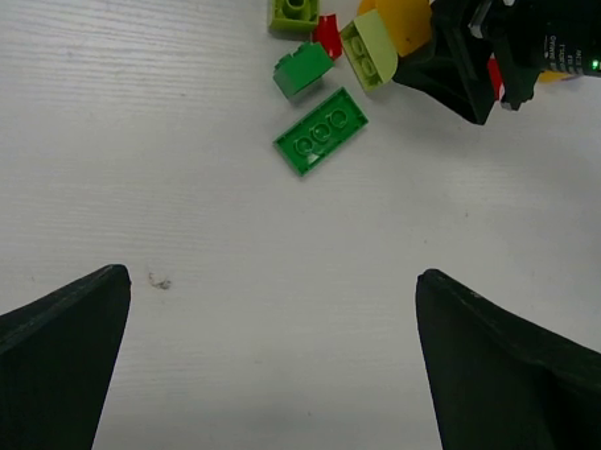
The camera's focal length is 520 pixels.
In terms of distance from the camera, does the spot at (396, 155) exceed the spot at (41, 9)? Return JSON. -> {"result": true}
